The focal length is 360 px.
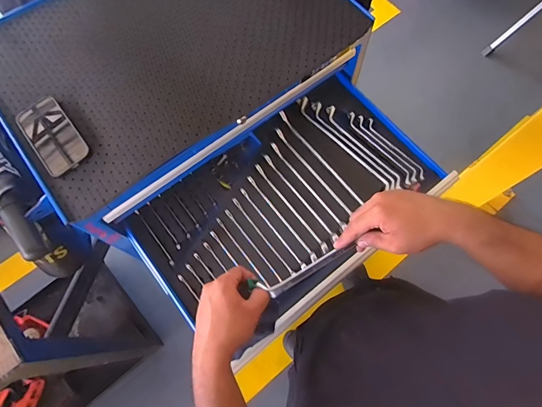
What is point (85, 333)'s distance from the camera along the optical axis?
1.415 metres

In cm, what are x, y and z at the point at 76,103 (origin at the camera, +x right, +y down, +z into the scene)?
(-34.4, -17.7, 65.4)

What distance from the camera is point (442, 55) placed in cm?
191.3

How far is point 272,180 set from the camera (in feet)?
2.535

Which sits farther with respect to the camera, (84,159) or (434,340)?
(84,159)

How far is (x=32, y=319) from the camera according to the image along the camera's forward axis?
4.632 feet

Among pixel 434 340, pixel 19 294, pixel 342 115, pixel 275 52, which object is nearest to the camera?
pixel 434 340

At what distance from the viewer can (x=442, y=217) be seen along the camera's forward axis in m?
0.422

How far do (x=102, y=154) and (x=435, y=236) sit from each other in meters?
0.529

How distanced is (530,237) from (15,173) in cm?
81.5

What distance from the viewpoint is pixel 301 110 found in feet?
2.736

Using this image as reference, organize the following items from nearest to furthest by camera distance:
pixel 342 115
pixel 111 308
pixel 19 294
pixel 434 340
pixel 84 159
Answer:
pixel 434 340
pixel 84 159
pixel 342 115
pixel 19 294
pixel 111 308

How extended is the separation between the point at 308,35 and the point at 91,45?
0.415 m

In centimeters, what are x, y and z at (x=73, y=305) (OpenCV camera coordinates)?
(-74.2, 38.1, 141.0)

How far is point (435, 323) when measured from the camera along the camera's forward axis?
0.351 metres

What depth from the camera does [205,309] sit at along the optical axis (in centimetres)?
47.6

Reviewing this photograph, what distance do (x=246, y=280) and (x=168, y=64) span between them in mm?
431

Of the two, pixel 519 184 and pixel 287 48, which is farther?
pixel 519 184

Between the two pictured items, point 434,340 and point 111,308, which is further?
point 111,308

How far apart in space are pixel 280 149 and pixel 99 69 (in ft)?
1.240

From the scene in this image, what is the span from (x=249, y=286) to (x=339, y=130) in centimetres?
45.3

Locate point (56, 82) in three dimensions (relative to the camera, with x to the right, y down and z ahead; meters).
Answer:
(-0.390, -0.221, 0.675)

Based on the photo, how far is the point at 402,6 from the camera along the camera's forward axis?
1899 mm
